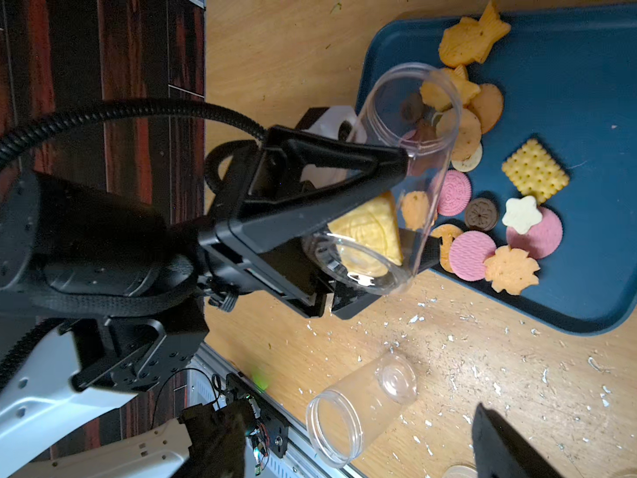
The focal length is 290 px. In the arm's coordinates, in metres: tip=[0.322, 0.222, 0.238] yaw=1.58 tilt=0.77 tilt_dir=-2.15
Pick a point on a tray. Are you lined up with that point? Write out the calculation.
Tray: at (611, 136)
Spot straight below the gripper: (509, 308)
Gap right in the image ≈ 0.063 m
Gap up in the image ≈ 0.129 m
Image right, in the arm's axes = (cos(yaw), sin(yaw)) = (cos(1.58), sin(1.58)) = (-0.009, 1.000)
Image up, in the arm's axes = (-sin(yaw), cos(yaw)) = (-1.000, -0.009)
Move = gap right × image right + gap up × image up = 0.063 × (-0.009, 1.000) + 0.129 × (-1.000, -0.009) = (-0.130, 0.062) m
New position = tip + move = (0.322, 0.222) + (-0.130, 0.062) = (0.192, 0.284) m
Length of the move = √((-0.130)² + 0.062²) = 0.144 m
Lined up (within 0.02 m)? 0.144 ≥ 0.02, so no
